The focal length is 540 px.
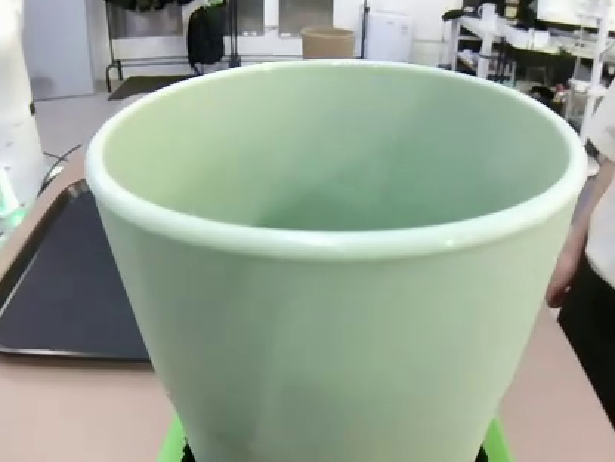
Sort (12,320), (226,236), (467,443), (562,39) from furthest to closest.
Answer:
(562,39), (12,320), (467,443), (226,236)

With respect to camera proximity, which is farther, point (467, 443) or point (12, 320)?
point (12, 320)

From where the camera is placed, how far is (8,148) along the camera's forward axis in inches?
32.96

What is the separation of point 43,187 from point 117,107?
3.041 metres

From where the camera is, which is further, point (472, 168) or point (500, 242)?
point (472, 168)

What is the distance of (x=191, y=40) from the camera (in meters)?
3.826

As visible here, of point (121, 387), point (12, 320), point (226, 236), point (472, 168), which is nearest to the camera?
point (226, 236)

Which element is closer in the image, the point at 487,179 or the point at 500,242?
the point at 500,242

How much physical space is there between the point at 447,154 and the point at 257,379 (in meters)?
0.067

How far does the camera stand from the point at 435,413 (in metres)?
0.073

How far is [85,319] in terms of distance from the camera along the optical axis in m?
0.448

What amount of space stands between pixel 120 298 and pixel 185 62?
4.107m

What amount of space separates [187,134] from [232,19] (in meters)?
4.211

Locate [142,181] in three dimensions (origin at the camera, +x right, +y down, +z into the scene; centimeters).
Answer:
(-3.0, -0.9, 9.4)

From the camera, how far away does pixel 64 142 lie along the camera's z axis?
3130 millimetres

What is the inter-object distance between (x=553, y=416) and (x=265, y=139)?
35.6cm

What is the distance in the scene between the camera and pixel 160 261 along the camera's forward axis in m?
0.061

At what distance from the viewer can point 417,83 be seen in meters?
0.111

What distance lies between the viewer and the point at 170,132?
0.100 meters

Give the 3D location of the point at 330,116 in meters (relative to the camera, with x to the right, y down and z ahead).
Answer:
(0.005, -0.026, 0.118)

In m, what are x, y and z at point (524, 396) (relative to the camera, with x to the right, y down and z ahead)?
(0.171, 0.128, 0.384)

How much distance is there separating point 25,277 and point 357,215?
48.3 cm

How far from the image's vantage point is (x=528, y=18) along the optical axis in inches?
129.13
